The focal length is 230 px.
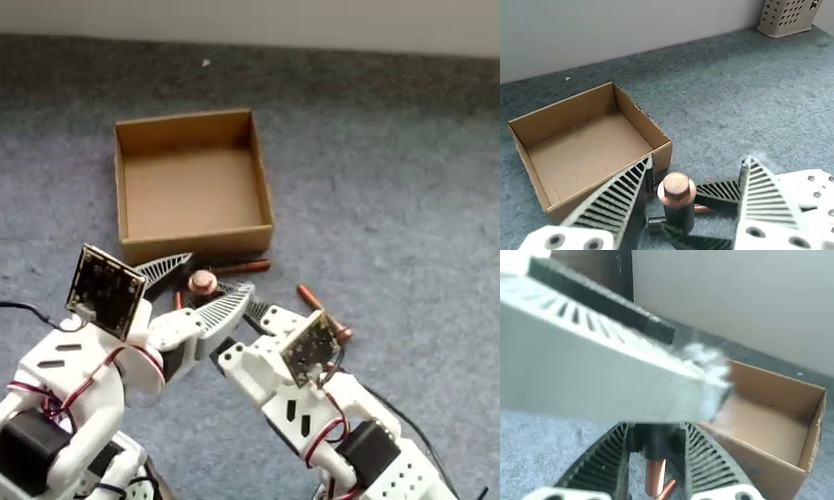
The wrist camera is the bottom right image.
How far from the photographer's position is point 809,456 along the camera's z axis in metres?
0.215

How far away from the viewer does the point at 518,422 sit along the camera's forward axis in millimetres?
310

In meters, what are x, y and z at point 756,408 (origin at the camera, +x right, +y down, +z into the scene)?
(0.118, 0.048, 0.335)

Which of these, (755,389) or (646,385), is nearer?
(646,385)

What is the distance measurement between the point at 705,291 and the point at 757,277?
127mm

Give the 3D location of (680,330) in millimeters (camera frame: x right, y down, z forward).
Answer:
(20, -117, 605)

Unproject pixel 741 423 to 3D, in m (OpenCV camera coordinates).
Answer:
(0.090, 0.064, 0.309)

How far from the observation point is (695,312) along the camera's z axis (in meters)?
0.586

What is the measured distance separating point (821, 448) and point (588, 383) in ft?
1.009

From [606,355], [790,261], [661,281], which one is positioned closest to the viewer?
[606,355]

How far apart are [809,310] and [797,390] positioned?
0.176 metres

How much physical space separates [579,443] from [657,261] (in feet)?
1.660

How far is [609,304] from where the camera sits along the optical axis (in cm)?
9.7

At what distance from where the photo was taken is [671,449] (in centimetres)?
11.3

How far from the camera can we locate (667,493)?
8.78 inches

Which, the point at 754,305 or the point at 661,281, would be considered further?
the point at 661,281

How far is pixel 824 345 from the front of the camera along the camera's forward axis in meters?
0.410

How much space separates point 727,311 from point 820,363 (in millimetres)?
212

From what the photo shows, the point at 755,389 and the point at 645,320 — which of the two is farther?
the point at 755,389

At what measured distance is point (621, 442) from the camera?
0.102m

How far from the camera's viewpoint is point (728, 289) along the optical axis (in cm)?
50.0

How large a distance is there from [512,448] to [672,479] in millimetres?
190

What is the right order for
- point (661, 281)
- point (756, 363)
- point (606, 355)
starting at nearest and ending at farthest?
point (606, 355) → point (756, 363) → point (661, 281)
